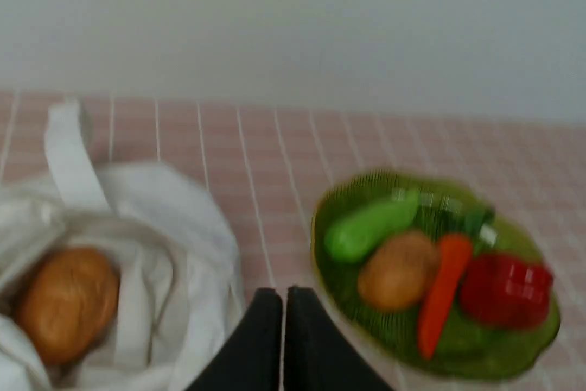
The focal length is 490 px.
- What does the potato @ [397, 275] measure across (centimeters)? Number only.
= 5.5
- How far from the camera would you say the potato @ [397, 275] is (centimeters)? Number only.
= 41.9
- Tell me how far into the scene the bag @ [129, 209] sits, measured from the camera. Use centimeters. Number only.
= 32.3
